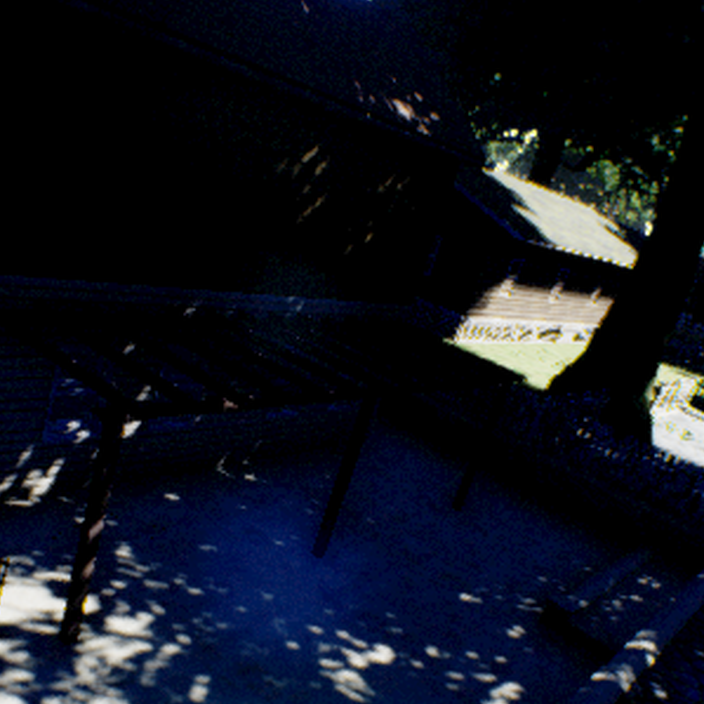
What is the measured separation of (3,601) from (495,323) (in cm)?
2584

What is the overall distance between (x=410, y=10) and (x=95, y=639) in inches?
2863

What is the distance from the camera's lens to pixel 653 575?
1554 centimetres

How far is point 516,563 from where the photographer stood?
1445 centimetres

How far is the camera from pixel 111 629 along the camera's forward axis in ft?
28.9

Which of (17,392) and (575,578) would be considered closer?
(17,392)

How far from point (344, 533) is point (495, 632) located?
3125 mm

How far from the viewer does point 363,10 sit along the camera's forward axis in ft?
53.5

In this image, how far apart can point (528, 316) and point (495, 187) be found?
5.72m

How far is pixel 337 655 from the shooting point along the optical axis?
9810 millimetres

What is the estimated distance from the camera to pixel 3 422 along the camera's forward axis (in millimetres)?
10303

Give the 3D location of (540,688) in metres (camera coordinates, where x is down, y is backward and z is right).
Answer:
(4.84, -10.62, 2.66)

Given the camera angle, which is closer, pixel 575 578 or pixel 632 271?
pixel 575 578

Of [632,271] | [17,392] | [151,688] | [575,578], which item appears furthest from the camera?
[632,271]

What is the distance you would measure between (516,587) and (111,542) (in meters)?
7.22

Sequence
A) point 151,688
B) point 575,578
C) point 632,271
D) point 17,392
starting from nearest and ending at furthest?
point 151,688 < point 17,392 < point 575,578 < point 632,271

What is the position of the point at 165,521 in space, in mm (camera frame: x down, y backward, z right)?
(2766, -11767, -3040)

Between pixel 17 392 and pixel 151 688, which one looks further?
pixel 17 392

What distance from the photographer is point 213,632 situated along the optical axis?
9424 millimetres

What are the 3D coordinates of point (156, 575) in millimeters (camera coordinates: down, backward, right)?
(3192, -10232, -2797)

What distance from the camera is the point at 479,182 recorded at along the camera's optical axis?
31947 mm

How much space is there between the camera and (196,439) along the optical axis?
13643mm

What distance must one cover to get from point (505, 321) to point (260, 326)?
68.2 feet
